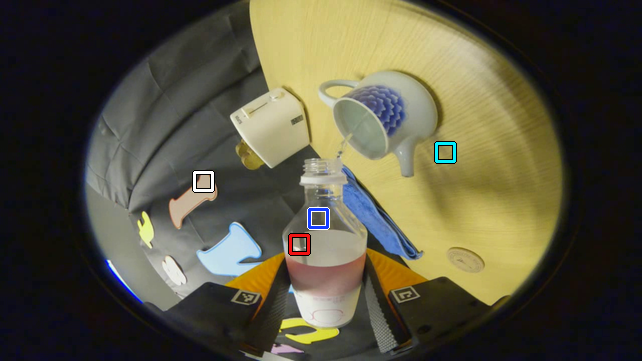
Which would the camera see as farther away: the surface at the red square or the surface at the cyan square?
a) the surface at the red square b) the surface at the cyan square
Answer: b
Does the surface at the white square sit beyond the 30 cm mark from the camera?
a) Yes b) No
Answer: a
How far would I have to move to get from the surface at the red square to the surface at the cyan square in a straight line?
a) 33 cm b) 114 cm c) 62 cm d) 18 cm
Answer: d
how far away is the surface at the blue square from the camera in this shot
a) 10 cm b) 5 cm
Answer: a
